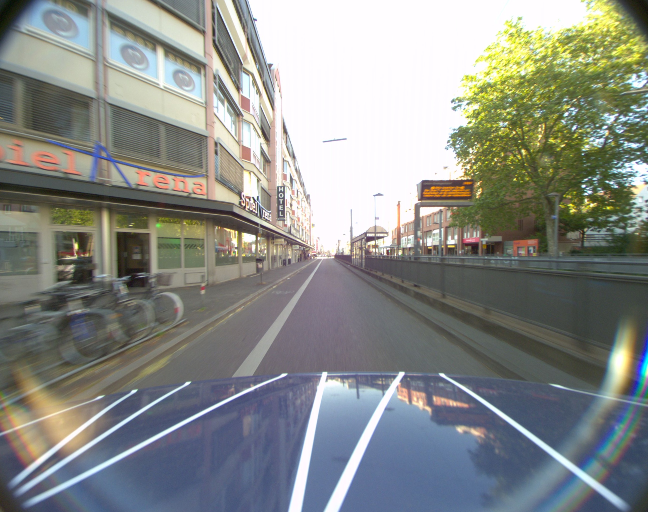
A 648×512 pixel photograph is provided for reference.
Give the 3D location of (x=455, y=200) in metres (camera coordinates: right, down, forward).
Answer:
(3.96, -1.76, 6.90)

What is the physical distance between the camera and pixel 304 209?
1915 inches

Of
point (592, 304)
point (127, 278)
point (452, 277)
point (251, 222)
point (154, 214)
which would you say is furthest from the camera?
point (251, 222)

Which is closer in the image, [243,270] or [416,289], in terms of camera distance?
[416,289]

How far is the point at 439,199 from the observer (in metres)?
6.92

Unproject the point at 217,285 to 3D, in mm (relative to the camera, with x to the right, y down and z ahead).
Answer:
(-5043, 1241, 10656)

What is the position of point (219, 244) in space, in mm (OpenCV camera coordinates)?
(-5096, -669, 10970)

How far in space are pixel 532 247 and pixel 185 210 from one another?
37.4m

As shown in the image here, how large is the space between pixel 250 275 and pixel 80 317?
40.0 ft

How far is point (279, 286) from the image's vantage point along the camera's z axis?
39.1ft

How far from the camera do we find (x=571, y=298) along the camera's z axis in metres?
2.45

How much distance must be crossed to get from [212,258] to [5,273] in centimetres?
544

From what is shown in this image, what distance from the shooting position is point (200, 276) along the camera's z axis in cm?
975

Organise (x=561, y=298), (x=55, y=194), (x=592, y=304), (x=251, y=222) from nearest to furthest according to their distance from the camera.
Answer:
(x=592, y=304) → (x=561, y=298) → (x=55, y=194) → (x=251, y=222)

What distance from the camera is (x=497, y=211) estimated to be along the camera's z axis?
95.3 ft

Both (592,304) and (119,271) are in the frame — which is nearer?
(592,304)

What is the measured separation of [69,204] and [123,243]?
335 centimetres

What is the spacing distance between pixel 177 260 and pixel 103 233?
233 cm

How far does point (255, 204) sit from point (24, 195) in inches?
310

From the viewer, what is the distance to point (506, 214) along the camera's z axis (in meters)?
26.7

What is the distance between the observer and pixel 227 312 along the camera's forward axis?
20.9 ft

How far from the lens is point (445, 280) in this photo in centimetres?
515

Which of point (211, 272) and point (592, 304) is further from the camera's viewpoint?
point (211, 272)
